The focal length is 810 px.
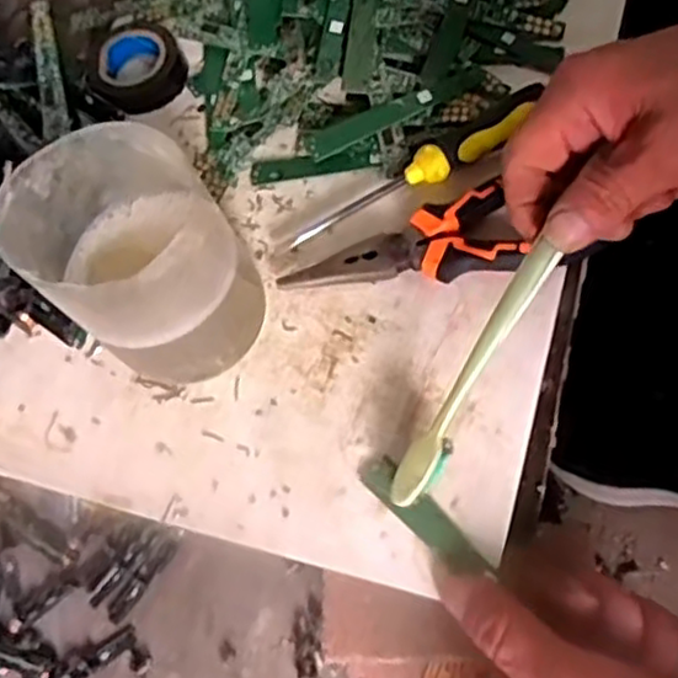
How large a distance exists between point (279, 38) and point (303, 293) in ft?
0.501

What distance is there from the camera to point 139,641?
0.779 m

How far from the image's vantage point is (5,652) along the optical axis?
788 millimetres

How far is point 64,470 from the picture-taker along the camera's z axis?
0.376m

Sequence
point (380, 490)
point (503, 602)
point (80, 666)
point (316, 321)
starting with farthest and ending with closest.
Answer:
point (80, 666) > point (316, 321) > point (380, 490) > point (503, 602)

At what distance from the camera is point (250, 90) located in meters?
0.442

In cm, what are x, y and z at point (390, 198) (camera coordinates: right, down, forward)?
(2.6, -7.0, 40.1)

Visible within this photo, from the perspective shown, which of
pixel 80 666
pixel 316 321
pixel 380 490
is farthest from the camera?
pixel 80 666

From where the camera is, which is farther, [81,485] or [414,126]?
[414,126]

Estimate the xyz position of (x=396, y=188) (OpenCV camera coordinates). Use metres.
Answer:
(0.029, -0.075, 0.401)

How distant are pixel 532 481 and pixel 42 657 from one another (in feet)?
1.976

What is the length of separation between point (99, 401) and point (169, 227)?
0.302 ft

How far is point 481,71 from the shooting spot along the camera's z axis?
1.357ft

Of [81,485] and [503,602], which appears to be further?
[81,485]

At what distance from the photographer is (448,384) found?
35.9cm

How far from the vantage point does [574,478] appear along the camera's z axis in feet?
2.421

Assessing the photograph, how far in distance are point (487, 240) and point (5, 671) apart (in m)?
0.644

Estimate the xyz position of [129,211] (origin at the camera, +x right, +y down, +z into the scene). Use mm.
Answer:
(-91, -56, 362)

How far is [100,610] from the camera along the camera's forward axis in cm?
79.2

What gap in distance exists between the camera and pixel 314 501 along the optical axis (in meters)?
0.349

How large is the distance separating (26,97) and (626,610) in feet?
1.293

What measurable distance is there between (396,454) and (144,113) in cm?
24.0

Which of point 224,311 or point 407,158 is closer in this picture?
point 224,311
